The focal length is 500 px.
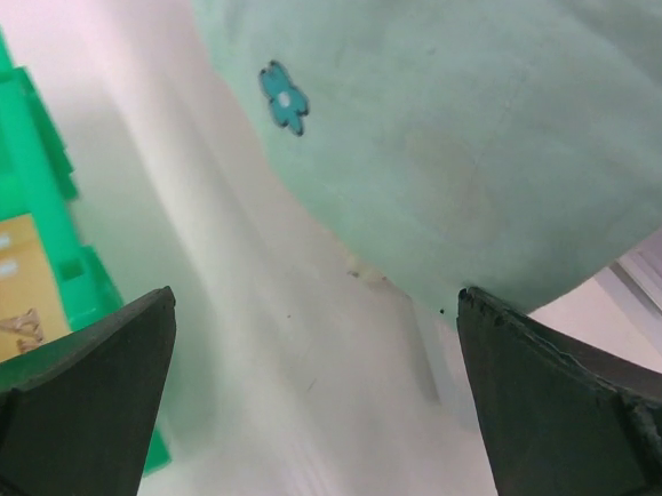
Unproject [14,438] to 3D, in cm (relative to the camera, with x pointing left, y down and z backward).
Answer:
(4.6, 2.8, -7.0)

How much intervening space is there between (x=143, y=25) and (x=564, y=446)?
0.330m

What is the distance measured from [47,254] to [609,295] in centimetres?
26.1

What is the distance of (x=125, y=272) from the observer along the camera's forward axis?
0.749 ft

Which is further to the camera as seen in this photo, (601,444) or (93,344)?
(93,344)

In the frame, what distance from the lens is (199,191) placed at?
255mm

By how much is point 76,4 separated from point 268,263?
229mm

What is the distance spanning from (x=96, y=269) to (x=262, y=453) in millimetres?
100

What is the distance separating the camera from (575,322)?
0.248 m

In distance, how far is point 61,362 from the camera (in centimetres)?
8.8

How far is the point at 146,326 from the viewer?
0.123m

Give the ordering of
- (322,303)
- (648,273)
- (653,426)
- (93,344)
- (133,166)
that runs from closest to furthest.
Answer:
(653,426)
(93,344)
(322,303)
(133,166)
(648,273)

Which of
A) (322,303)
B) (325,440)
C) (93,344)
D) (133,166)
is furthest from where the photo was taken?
(133,166)

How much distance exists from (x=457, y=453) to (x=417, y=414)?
0.022 m

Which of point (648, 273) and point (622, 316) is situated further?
point (648, 273)

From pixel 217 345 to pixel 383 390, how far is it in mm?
75

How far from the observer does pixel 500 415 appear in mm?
116

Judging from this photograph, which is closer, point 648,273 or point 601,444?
point 601,444

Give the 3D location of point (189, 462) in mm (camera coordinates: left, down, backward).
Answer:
(56, 84, -193)

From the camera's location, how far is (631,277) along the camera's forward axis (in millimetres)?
296

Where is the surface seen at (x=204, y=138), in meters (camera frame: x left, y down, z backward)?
(0.071, -0.061, -0.272)

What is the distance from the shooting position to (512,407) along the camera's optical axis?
4.28 inches

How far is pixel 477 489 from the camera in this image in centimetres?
20.2
